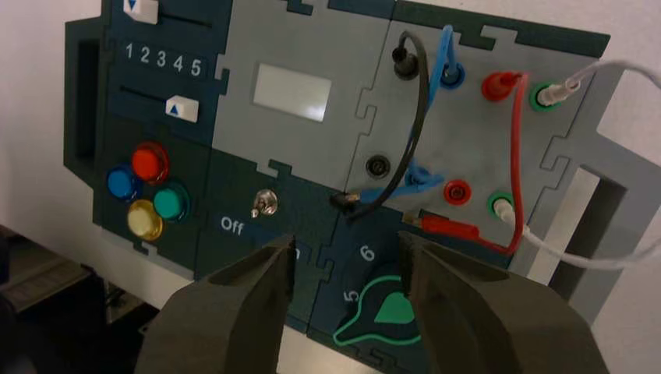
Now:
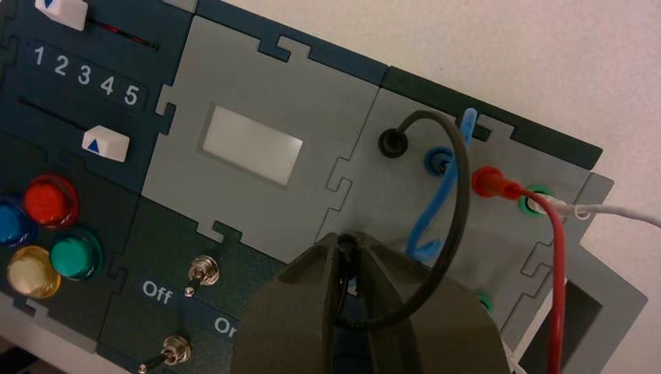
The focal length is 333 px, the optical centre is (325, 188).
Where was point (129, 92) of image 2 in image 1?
[194, 65]
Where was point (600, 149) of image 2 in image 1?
[606, 36]
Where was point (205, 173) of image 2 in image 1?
[257, 121]
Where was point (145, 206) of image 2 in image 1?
[215, 156]
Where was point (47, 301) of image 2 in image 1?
[155, 241]
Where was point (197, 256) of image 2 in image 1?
[259, 190]
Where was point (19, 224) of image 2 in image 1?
[130, 183]
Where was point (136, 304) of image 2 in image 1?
[217, 237]
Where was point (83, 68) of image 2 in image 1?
[160, 54]
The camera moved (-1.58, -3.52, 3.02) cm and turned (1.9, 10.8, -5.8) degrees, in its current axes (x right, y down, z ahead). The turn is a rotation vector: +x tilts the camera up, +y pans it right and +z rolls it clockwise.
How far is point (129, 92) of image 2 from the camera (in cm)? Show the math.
Match in image 1: (194, 65)
Lens distortion: small
Corrected for the turn = (194, 65) rotated by (-1.9, -10.8, 5.8) degrees = (132, 49)
Disparity in y = 49 - 92 = -43 px
Pixels from centre = 49 - 188 = -139 px
Depth = (focal length * move down - pixels from centre * move ahead) / disparity = (333 * (-3.52) - (-139) * 3.02) / (-43) = (-1172.16 - (-419.78)) / (-43) = -752.38 / (-43) = 17.5 cm
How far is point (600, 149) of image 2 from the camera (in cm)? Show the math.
Match in image 1: (606, 36)
Lens distortion: small
Corrected for the turn = (606, 36) rotated by (-1.9, -10.8, 5.8) degrees = (521, 89)
Disparity in x = 521 - 600 = -79 px
Pixels from centre = 521 - 325 = 196 px
Depth = (focal length * move right - pixels from centre * move ahead) / disparity = (333 * (-1.58) - 196 * 3.02) / (-79) = (-526.14 - 591.92) / (-79) = -1118.06 / (-79) = 14.2 cm
